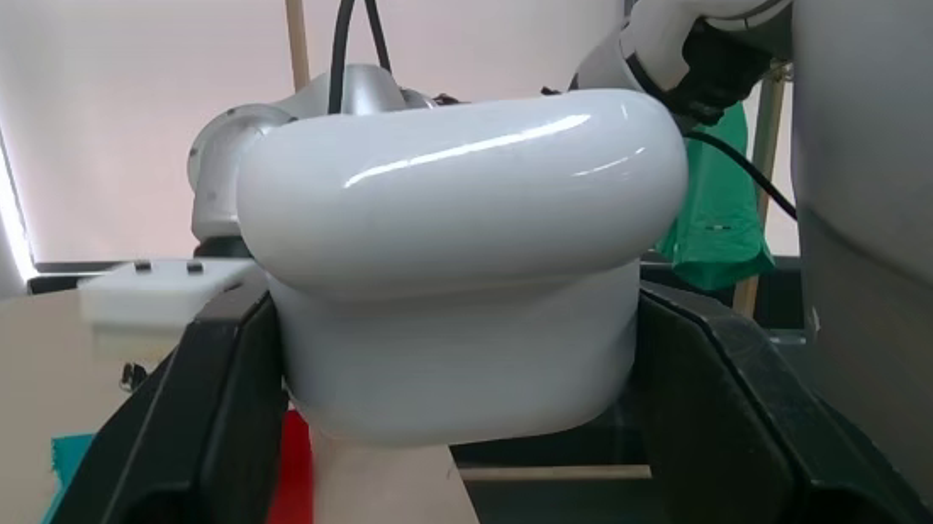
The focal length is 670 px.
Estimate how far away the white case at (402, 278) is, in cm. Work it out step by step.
True span ≈ 4.7 cm
Opposite edges: (270, 291), (642, 255)
Span in the image = √((642 − 270)² + (291 − 255)²) = 374 px
Depth = focal length × true span ÷ span in the image = 670 × 4.7 ÷ 374 = 8.4 cm
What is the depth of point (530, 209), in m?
0.07
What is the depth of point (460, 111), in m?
0.08
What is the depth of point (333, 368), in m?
0.09
